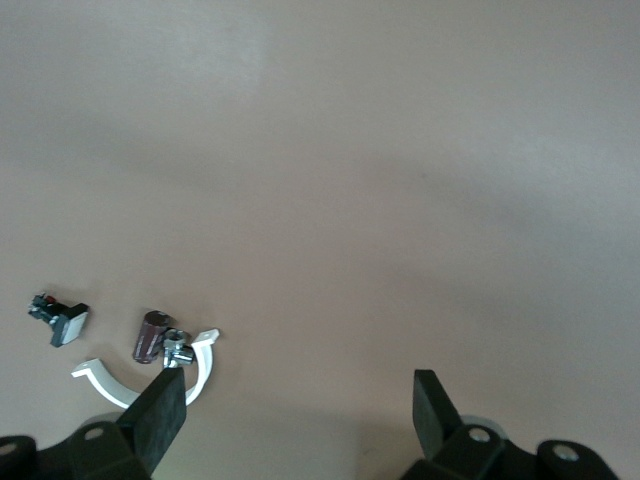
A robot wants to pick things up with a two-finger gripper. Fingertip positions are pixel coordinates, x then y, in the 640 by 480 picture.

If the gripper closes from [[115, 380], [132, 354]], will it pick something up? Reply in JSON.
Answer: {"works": false, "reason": "finger_hits_object"}

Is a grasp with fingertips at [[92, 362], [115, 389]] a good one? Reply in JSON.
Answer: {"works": false, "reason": "too_narrow"}

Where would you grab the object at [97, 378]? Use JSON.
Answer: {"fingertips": [[93, 388], [120, 367]]}

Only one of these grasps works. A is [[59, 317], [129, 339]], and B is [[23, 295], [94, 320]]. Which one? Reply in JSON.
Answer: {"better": "B", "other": "finger_hits_object"}

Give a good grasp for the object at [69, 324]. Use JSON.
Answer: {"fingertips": [[25, 301], [91, 327]]}

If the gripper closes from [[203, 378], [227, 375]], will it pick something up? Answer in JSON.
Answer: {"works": false, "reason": "finger_hits_object"}

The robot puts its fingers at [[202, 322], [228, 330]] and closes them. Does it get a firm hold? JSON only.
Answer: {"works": false, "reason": "slips"}

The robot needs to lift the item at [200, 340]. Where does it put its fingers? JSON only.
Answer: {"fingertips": [[194, 359], [220, 365]]}

